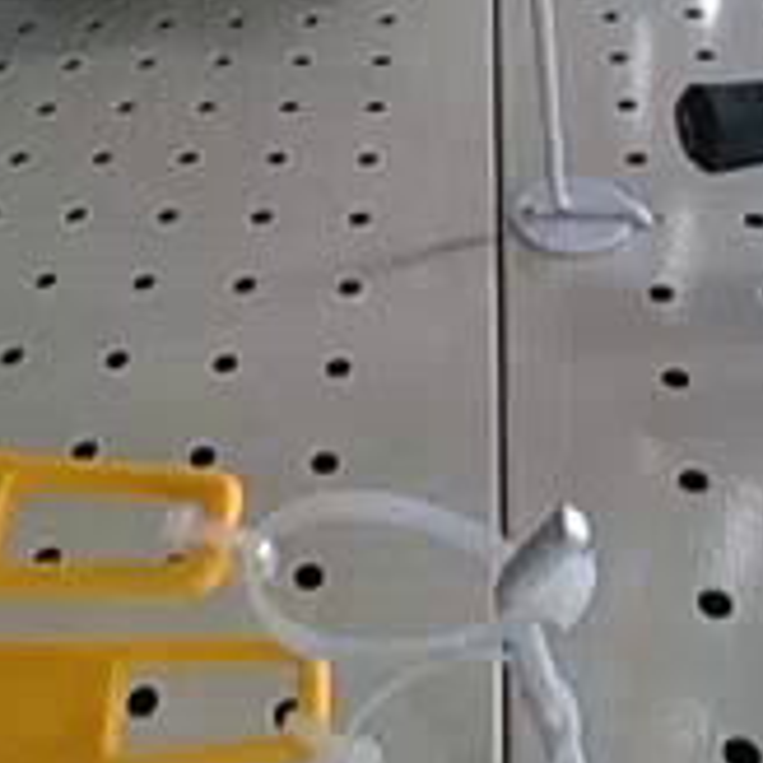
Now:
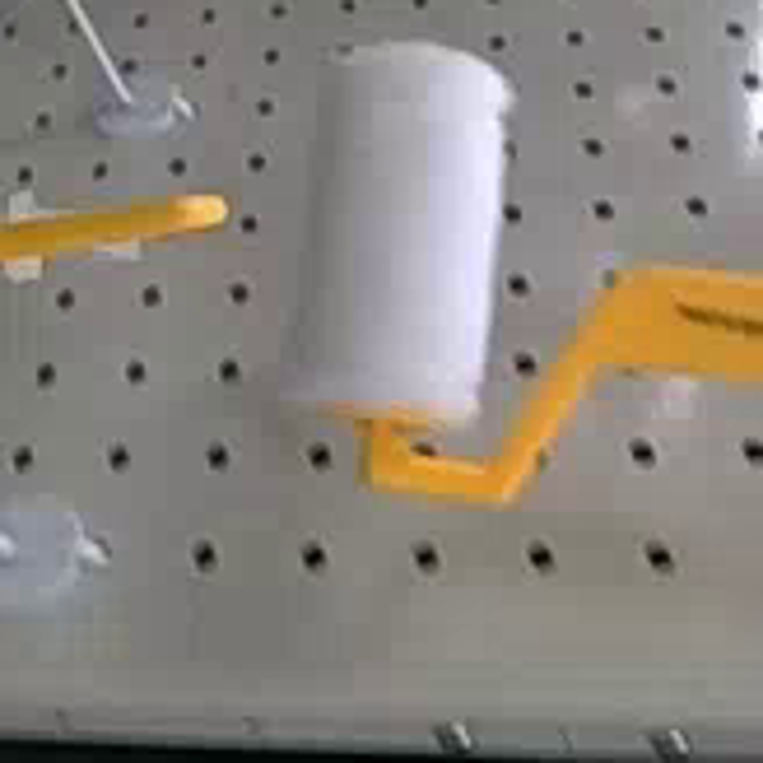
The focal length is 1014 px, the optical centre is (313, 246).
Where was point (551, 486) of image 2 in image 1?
out of view
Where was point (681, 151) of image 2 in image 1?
[241, 295]
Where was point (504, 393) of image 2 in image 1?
out of view
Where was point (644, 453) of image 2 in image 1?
hidden
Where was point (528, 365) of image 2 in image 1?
out of view
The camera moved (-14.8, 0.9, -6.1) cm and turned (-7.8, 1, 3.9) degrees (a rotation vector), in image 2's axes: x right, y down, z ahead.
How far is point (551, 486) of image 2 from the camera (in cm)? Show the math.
Same point in image 1: out of view, so can't triangulate
Estimated depth ≈ 26.7 cm
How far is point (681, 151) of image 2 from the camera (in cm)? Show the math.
Same point in image 1: (241, 295)
Lens distortion: small
Corrected for the turn = (241, 295) rotated by (7.8, -1, -3.9) degrees = (222, 162)
Shift in x = 222 - 681 = -459 px
Pixels from centre = 222 - 313 = -91 px
Depth = (focal length × move right - pixels from centre × move ahead) / shift = (1014 × (-14.8) - (-91) × (-6.1)) / (-459) = (-15007.2 - 555.1) / (-459) = -15562.3 / (-459) = 33.9 cm
